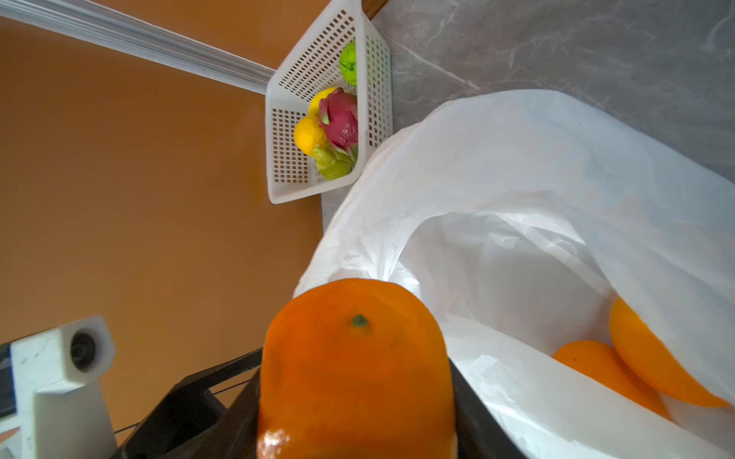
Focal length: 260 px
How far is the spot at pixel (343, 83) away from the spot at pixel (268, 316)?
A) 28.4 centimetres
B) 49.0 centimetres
B
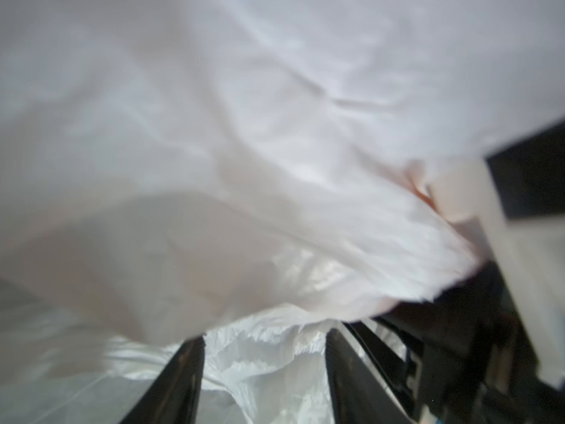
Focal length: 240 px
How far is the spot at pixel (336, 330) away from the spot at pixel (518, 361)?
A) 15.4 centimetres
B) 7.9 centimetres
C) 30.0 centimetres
B
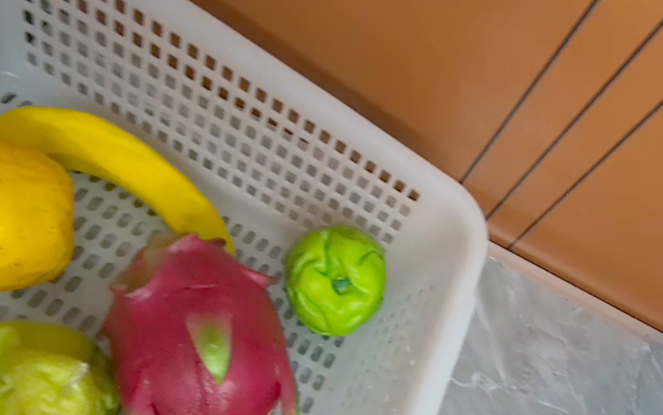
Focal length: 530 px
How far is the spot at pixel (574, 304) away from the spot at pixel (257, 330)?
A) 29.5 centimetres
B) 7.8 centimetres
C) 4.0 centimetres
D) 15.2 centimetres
A
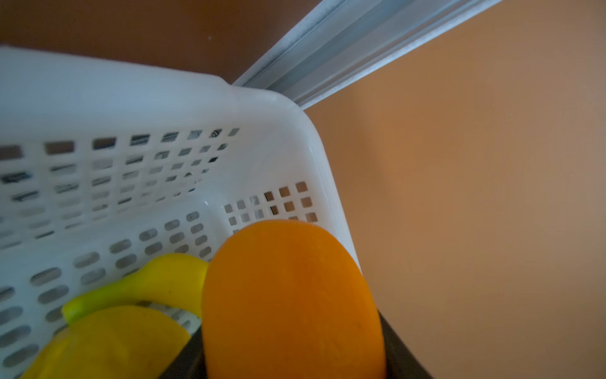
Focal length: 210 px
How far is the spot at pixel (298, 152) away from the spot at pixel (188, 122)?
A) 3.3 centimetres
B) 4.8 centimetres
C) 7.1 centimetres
C
